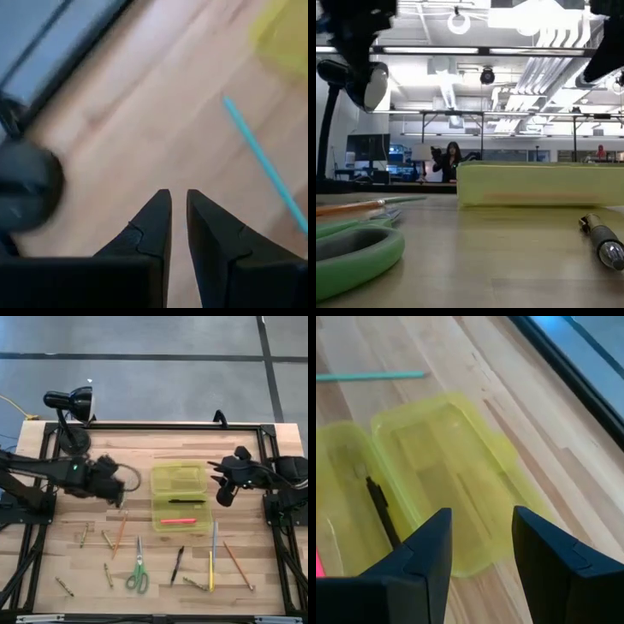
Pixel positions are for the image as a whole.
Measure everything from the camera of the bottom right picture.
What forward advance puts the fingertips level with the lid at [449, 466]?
228mm
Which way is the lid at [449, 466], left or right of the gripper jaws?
Left
